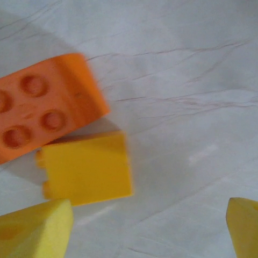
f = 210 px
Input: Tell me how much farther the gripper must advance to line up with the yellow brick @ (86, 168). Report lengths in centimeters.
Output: 1.3
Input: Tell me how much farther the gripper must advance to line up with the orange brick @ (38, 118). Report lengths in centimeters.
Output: 1.2
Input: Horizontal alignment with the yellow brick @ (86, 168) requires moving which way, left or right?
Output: left
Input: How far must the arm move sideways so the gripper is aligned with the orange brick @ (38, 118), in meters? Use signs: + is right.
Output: -0.046
